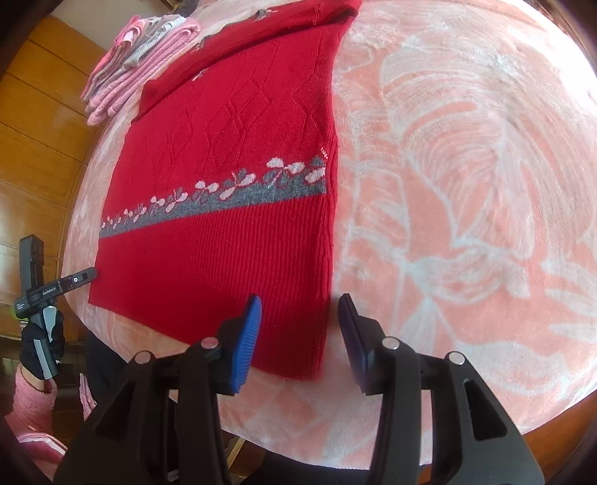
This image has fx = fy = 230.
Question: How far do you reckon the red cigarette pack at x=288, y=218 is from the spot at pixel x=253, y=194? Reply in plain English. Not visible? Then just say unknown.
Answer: unknown

Question: Where in the image can you see a pink floral blanket? Not visible? Then just say unknown.
Answer: x=466, y=187

Question: Tell me the distance from the viewpoint to the spot at pixel x=363, y=225. Reply in plain English.
Answer: 12.9 cm from the camera.

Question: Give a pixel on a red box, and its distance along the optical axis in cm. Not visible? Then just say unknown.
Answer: unknown

